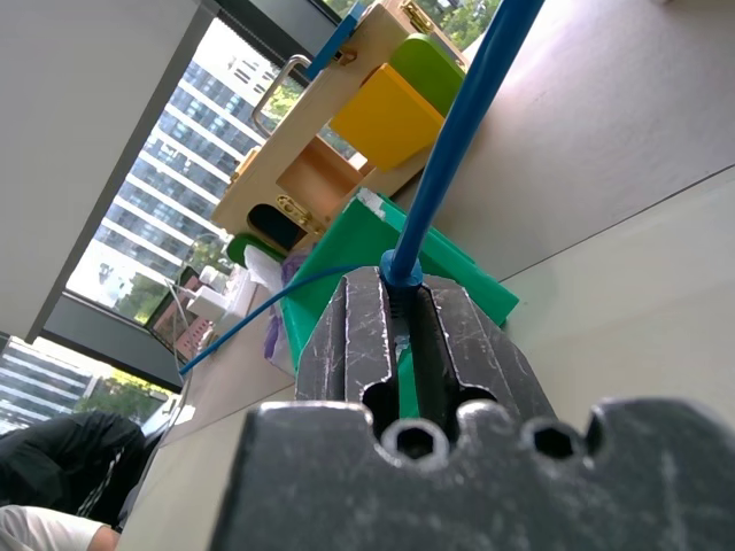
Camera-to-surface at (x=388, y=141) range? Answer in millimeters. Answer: Around 421 mm.
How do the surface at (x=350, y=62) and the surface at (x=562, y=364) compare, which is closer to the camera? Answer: I'd say the surface at (x=562, y=364).
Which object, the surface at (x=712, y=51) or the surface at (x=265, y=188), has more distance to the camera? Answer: Looks like the surface at (x=265, y=188).
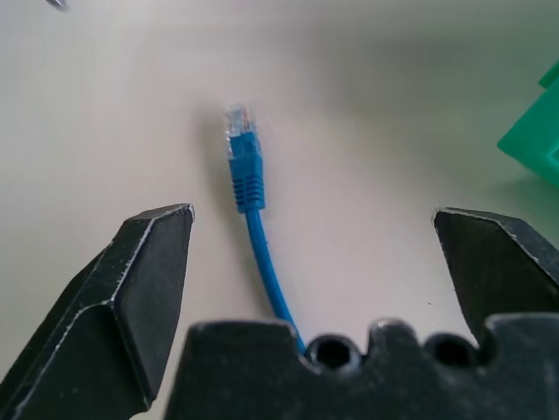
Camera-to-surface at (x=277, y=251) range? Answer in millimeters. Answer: Around 142 mm.
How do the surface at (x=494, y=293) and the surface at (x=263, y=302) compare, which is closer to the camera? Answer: I'd say the surface at (x=494, y=293).
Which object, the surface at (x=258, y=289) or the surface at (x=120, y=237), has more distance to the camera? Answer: Looks like the surface at (x=258, y=289).
